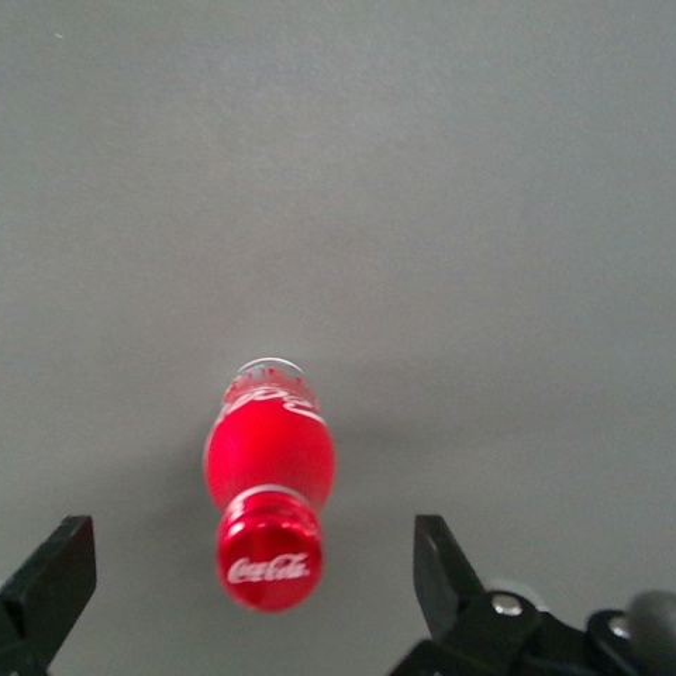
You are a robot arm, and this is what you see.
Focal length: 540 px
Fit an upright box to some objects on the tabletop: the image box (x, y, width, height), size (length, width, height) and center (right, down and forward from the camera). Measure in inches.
red Coca-Cola bottle: [204, 358, 131, 253], [1.8, 1.6, 7.3], [-1.1, 1.6, 8.9] in

